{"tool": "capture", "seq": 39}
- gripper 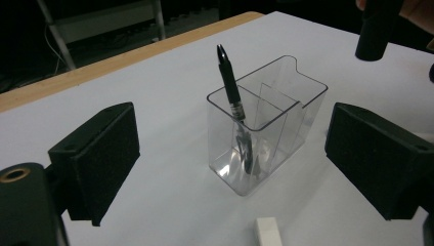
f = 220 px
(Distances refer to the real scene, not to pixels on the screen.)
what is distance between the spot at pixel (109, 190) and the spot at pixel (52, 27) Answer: around 66.5 inches
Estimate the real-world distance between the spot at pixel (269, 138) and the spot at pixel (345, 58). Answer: around 15.0 inches
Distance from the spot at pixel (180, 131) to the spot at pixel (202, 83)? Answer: around 4.8 inches
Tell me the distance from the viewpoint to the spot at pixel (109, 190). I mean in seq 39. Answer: around 2.9 inches
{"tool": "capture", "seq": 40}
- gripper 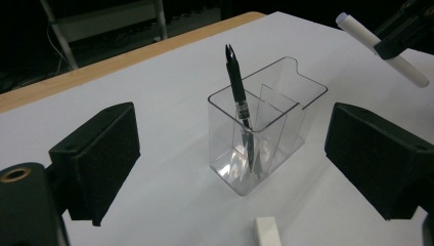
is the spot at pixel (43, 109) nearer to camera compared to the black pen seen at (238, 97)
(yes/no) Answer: no
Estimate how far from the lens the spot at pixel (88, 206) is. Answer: around 2.6 inches
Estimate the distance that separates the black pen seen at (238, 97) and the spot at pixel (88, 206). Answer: around 5.5 inches
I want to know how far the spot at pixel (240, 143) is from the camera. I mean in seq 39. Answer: around 7.4 inches
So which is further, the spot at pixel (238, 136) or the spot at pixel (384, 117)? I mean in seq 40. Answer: the spot at pixel (384, 117)
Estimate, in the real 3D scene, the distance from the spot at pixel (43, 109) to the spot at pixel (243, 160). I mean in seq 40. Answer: around 13.2 inches
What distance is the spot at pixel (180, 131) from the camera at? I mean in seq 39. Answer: around 12.2 inches
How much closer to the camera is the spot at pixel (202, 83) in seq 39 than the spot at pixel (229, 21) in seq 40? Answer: 10.1 inches
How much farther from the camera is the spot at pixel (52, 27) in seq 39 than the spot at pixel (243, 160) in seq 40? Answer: 44.5 inches
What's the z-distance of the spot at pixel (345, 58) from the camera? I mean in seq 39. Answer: around 18.2 inches
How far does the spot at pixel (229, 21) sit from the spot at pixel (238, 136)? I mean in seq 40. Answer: around 21.9 inches
